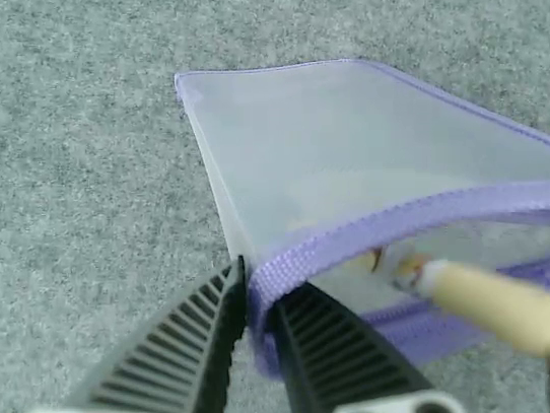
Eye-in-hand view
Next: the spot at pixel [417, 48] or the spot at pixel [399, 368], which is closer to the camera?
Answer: spot at pixel [399, 368]
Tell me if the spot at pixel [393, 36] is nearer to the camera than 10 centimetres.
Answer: no
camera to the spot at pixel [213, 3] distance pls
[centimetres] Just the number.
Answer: 30.2
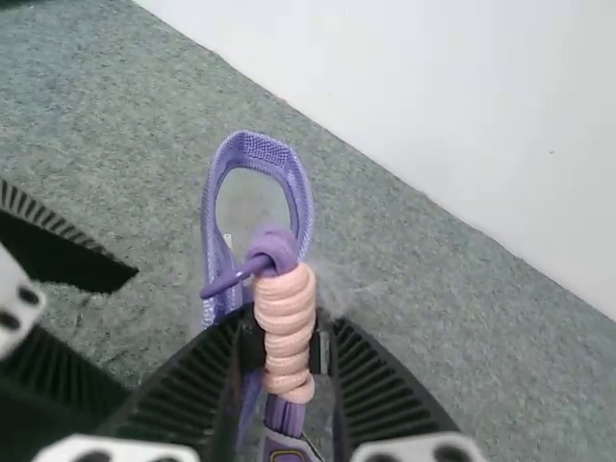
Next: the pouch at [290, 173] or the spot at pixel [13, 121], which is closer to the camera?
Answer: pouch at [290, 173]
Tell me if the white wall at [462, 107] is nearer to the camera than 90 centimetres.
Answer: yes
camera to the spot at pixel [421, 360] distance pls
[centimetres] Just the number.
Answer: 40.9
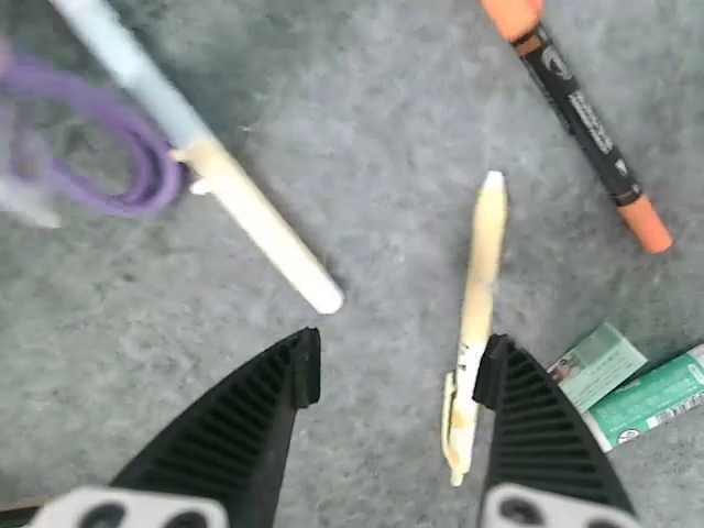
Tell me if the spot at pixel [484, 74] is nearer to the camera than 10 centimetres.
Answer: no
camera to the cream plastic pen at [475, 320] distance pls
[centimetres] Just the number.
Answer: 20.4
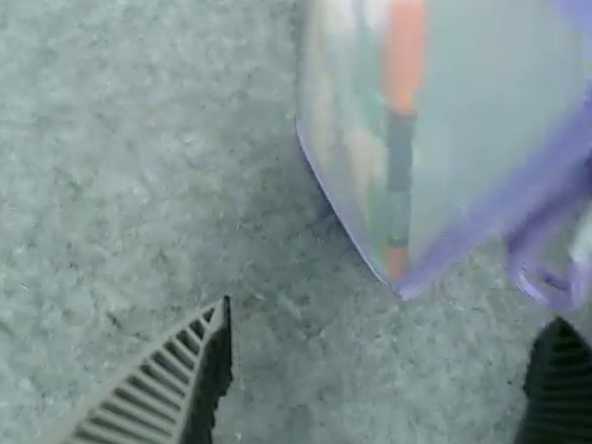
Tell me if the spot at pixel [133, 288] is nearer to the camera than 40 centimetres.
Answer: yes
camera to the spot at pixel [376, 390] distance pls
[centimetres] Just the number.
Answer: 28.8
